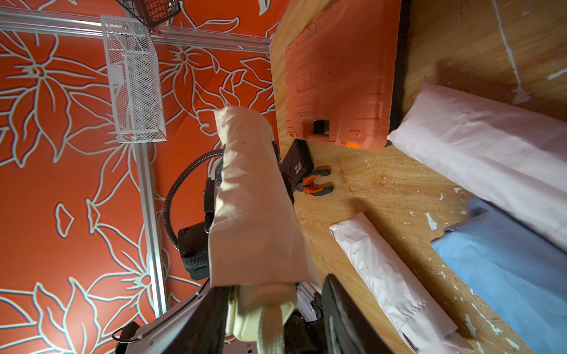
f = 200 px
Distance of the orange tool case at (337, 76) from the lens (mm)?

~297 mm.

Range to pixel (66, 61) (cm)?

~53.3 cm.

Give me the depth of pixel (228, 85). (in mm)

~681 mm.

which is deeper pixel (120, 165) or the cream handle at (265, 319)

Pixel (120, 165).

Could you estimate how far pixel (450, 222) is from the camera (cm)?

~22.2 cm.

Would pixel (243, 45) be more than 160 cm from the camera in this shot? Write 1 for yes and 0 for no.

0

